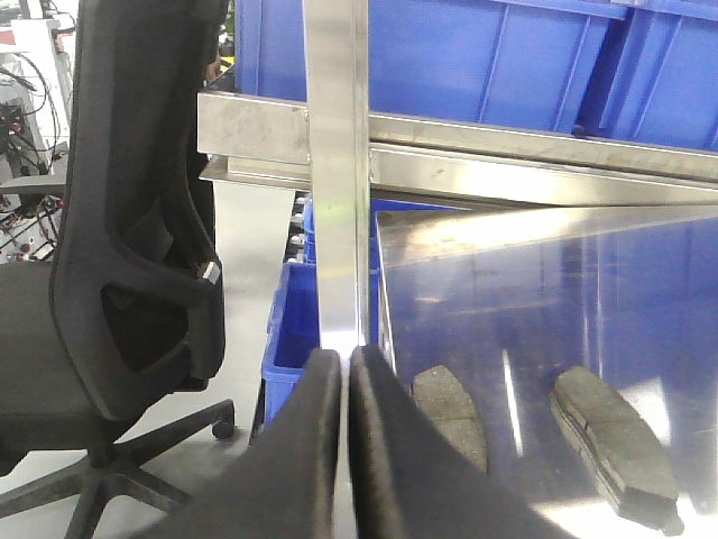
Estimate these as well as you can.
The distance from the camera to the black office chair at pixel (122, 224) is 76 cm.
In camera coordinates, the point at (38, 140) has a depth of 180 cm.
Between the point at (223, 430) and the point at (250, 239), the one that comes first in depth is the point at (223, 430).
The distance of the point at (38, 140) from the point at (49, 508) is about 114 cm.
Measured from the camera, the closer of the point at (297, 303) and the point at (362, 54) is the point at (362, 54).
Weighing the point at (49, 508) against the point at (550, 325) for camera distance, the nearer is the point at (550, 325).
